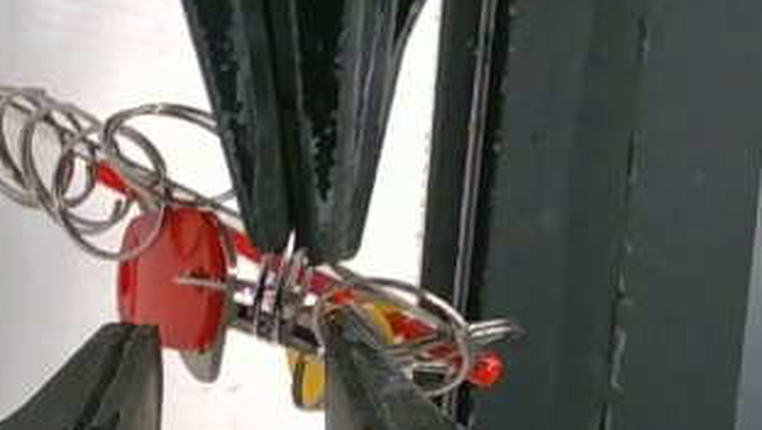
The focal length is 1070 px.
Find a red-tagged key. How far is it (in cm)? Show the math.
Pixel: (189, 328)
Opposite edges: (173, 206), (173, 348)
Apparent span = 348 - 206 = 142 px
True span ~ 2.1 cm
Distance = focal length * true span / apparent span = 1070 * 2.1 / 142 = 15.8 cm
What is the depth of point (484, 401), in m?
0.409
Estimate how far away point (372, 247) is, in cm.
39.2
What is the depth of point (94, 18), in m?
0.356
